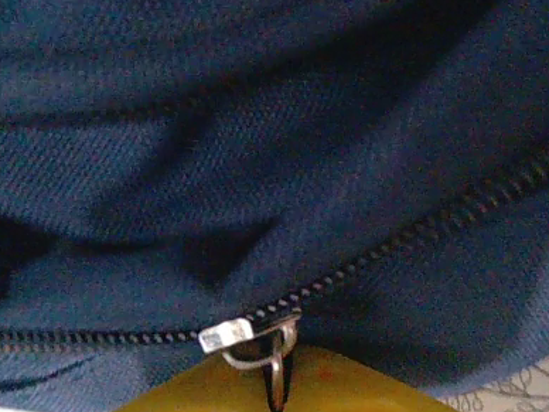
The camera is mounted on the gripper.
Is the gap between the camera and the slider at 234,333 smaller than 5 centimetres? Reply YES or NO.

NO

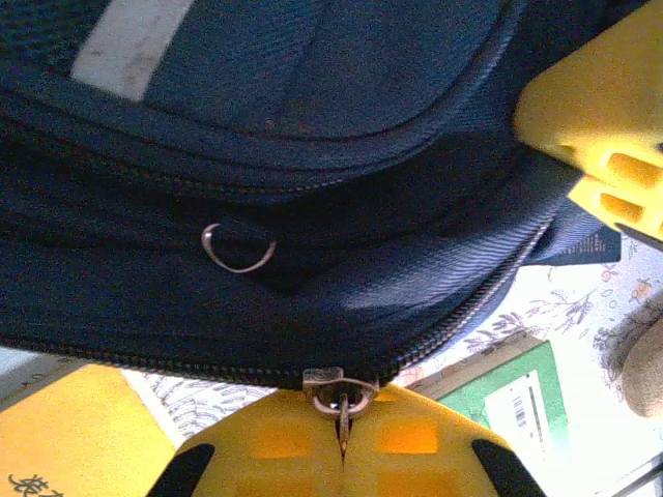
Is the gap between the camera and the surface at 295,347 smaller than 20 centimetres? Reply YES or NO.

YES

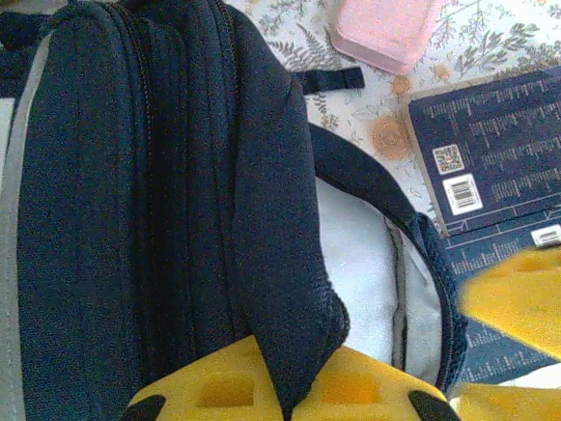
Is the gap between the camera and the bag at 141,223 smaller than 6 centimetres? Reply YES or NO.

NO

